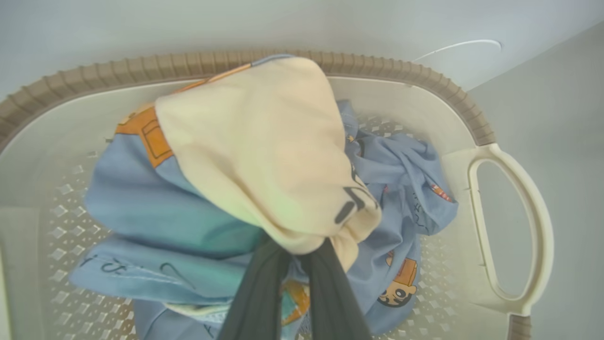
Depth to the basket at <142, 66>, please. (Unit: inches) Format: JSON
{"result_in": 4.4}
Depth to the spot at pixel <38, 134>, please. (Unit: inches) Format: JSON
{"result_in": 4.5}
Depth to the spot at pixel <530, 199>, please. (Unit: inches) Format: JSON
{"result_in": 4.8}
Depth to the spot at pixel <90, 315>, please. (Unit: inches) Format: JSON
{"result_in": 6.0}
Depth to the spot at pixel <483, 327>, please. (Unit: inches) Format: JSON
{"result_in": 5.8}
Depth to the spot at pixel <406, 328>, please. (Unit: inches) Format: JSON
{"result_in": 7.4}
